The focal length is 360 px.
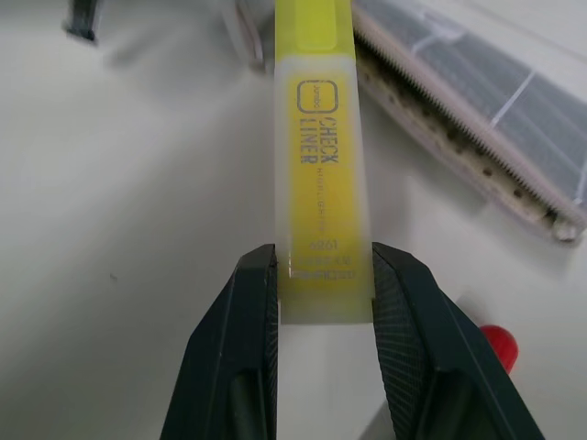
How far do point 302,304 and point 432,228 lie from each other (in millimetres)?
103

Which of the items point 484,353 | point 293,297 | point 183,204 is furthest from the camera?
point 183,204

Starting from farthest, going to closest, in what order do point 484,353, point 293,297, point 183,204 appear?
point 183,204
point 293,297
point 484,353

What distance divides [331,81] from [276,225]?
1.81 inches

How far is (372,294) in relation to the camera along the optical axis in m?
0.086

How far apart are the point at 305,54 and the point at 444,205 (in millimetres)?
102

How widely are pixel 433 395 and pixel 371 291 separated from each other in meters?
0.030

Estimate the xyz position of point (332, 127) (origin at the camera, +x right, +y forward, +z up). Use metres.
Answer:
(0.012, 0.099, 0.025)

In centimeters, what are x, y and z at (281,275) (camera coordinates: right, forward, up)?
(-0.2, 8.8, -1.4)

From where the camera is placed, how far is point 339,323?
85 millimetres

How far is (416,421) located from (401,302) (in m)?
0.020

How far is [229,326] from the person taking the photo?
0.212ft

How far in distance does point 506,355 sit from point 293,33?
0.134m

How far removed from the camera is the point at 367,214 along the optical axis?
0.304ft

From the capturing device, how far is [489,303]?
0.505 ft

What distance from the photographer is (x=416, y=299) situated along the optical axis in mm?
67

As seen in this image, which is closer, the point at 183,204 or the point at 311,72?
the point at 311,72

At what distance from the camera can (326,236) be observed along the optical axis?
0.090m

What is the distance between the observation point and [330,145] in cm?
9.8

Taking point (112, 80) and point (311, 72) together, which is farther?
point (112, 80)

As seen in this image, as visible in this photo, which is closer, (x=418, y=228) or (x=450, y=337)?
(x=450, y=337)

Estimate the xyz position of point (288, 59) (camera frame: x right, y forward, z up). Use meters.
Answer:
(0.000, 0.107, 0.047)

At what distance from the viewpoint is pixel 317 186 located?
9.4cm
